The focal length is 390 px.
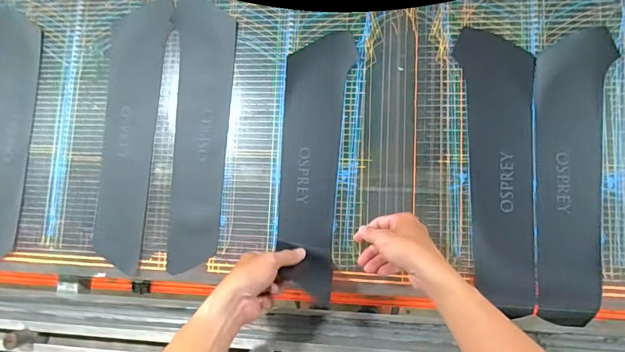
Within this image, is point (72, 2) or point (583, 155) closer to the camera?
point (583, 155)

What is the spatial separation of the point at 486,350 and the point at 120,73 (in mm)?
706

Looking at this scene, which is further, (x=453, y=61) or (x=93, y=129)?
(x=93, y=129)

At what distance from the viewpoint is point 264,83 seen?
2.163ft

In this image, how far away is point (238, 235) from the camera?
2.110 feet

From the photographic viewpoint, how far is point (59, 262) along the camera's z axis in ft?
2.280

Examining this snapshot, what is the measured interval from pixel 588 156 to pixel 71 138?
2.820 ft

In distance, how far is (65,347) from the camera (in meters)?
0.638

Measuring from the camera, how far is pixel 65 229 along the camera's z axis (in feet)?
2.249

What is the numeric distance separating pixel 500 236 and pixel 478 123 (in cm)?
17.8

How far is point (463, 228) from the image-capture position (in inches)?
23.70

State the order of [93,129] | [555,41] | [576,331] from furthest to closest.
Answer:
[93,129] > [555,41] > [576,331]

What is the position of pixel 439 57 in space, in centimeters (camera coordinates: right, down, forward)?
(20.9, -19.4, 63.8)

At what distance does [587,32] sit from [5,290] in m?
1.086

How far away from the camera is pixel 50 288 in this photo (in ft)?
2.324

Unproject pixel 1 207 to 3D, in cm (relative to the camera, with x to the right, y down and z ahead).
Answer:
(-56.2, 5.7, 70.3)

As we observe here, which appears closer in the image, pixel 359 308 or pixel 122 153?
pixel 359 308

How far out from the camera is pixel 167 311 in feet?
2.184

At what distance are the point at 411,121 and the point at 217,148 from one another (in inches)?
12.82

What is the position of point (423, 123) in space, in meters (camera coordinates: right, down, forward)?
(0.179, -0.085, 0.626)

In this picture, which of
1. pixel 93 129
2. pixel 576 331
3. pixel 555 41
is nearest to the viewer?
pixel 576 331

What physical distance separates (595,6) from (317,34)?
1.478ft

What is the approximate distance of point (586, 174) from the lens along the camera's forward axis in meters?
0.591
